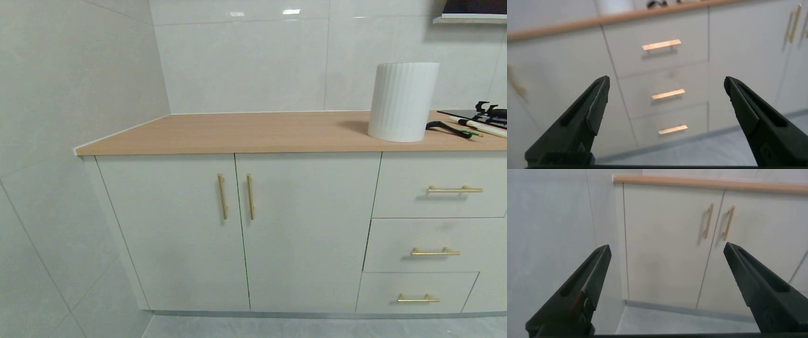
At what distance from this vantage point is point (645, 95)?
685 millimetres

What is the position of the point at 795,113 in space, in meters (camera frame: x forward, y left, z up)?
(0.927, -0.847, -0.176)

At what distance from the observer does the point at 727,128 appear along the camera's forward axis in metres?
0.959

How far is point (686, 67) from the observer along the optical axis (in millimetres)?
660

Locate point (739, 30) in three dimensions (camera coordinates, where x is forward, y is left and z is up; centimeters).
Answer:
(62.8, -34.1, 22.1)

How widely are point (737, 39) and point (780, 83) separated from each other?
1.275 ft

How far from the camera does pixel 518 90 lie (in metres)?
0.587

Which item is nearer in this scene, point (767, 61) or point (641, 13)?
point (641, 13)

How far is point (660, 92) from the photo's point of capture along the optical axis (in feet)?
2.275

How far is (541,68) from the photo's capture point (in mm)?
564

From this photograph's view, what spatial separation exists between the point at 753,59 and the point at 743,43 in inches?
4.05

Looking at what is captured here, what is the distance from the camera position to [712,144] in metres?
0.899

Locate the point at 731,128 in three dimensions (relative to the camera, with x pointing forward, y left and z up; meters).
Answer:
(0.961, -0.466, -0.277)

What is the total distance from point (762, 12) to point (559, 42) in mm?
782

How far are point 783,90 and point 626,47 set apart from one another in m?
0.835

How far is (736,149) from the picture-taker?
2.817 feet

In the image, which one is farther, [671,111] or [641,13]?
[671,111]

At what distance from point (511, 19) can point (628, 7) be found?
407 millimetres

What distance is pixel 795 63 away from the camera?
29.21 inches

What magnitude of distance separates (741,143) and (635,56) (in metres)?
0.784

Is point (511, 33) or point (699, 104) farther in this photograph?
point (699, 104)
